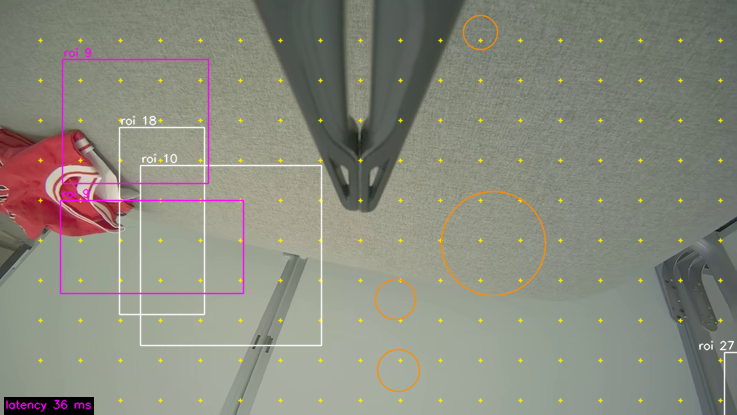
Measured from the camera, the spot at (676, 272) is sixty-five centimetres away.
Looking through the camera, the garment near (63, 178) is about thirty-five centimetres away.
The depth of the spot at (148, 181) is thirty-eight centimetres.
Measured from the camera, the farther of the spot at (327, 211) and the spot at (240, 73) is the spot at (327, 211).
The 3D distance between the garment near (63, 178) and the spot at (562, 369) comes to ninety-one centimetres.
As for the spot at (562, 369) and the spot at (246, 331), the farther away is the spot at (246, 331).
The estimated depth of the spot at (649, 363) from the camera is fifty-five centimetres.
